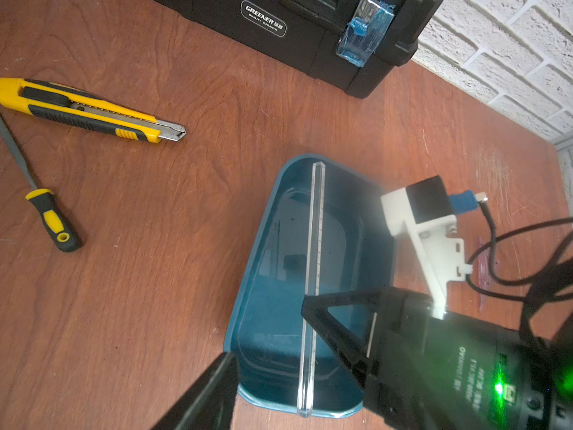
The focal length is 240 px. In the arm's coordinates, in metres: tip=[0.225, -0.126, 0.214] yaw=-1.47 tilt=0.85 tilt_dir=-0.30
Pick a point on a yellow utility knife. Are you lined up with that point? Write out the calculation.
Yellow utility knife: at (55, 102)
Spot straight below the gripper: (250, 316)
Error right in the image ≈ -0.205 m
Error up in the image ≈ 0.195 m
Image right, in the arm's axes = (cos(yaw), sin(yaw)) = (cos(-1.47), sin(-1.47)) = (0.101, -0.995)
Image up, in the arm's axes = (-sin(yaw), cos(yaw)) = (0.995, 0.101)
Move = error right * image right + error up * image up = -0.205 * (0.101, -0.995) + 0.195 * (0.995, 0.101) = (0.173, 0.224) m
Target = tip + move = (0.225, -0.126) + (0.173, 0.224) = (0.398, 0.098) m
Length of the move = sqrt(0.173^2 + 0.224^2) = 0.283 m
Lined up (within 0.02 m)? 0.283 >= 0.02, so no
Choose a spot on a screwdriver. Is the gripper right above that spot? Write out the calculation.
Screwdriver: at (57, 226)
Spot straight below the gripper: (250, 316)
Error right in the image ≈ -0.180 m
Error up in the image ≈ 0.080 m
Image right, in the arm's axes = (cos(yaw), sin(yaw)) = (cos(-1.47), sin(-1.47)) = (0.101, -0.995)
Image up, in the arm's axes = (-sin(yaw), cos(yaw)) = (0.995, 0.101)
Move = error right * image right + error up * image up = -0.180 * (0.101, -0.995) + 0.080 * (0.995, 0.101) = (0.061, 0.187) m
Target = tip + move = (0.225, -0.126) + (0.061, 0.187) = (0.286, 0.061) m
Length of the move = sqrt(0.061^2 + 0.187^2) = 0.197 m
Lined up (within 0.02 m)? 0.197 >= 0.02, so no
